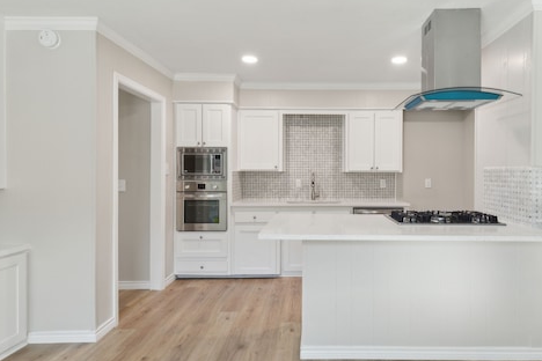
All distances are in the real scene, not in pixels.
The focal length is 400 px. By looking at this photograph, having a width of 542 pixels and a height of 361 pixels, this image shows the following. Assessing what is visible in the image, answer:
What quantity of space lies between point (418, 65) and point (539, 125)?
5.70 ft

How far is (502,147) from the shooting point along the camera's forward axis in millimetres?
2903

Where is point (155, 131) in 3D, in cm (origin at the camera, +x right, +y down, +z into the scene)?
(-122, -53, 438)

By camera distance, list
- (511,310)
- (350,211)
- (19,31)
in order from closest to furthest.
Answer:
(511,310)
(19,31)
(350,211)

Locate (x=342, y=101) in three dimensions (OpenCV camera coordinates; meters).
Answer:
(0.90, -1.00, 4.89)

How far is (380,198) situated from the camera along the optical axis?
5154 millimetres

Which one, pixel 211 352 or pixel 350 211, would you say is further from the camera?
pixel 350 211

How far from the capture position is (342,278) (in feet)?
8.83

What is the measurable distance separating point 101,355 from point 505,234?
281 centimetres

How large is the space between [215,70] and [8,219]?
240 cm

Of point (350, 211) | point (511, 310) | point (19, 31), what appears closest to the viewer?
point (511, 310)

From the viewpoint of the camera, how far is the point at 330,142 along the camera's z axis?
5268 mm

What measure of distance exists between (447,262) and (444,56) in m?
1.43

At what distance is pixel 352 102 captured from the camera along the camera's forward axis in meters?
4.88

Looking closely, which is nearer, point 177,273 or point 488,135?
point 488,135

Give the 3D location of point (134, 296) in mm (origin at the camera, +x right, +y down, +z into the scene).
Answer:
(-1381, 1194, 4239)

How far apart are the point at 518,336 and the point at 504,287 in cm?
34

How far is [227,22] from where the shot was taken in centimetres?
301

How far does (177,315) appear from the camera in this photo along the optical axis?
144 inches

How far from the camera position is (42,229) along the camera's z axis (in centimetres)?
313

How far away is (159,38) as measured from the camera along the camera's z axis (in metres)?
3.45

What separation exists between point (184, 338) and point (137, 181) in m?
1.95

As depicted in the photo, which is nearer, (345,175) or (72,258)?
(72,258)
